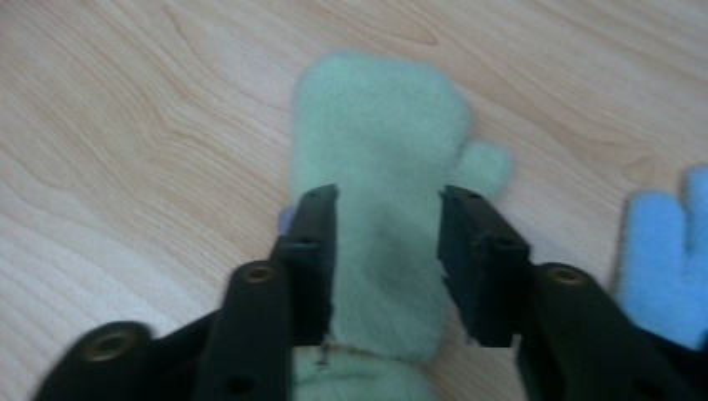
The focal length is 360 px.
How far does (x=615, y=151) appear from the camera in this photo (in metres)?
0.155

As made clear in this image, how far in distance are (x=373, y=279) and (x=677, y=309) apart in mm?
113

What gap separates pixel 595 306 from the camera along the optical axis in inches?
2.45

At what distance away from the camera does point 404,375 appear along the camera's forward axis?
9.6 cm

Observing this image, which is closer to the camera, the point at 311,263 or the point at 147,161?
the point at 311,263

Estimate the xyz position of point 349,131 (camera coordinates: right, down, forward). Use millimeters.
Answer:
(-1, -24, 128)

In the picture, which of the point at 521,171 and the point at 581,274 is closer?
the point at 581,274

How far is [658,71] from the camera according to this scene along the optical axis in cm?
16.5

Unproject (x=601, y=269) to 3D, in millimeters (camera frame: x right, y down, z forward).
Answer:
(98, 27, 141)

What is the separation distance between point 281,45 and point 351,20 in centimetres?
3.6

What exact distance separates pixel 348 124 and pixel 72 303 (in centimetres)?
12.9

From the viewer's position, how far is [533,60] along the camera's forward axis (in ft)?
0.552

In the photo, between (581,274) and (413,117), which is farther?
(413,117)

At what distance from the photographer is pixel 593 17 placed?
0.174 metres

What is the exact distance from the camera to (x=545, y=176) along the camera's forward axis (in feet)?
0.501

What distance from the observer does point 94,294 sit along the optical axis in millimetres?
143

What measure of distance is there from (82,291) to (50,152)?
6.5 cm

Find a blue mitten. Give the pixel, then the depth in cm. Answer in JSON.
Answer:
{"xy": [663, 268], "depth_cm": 13.5}
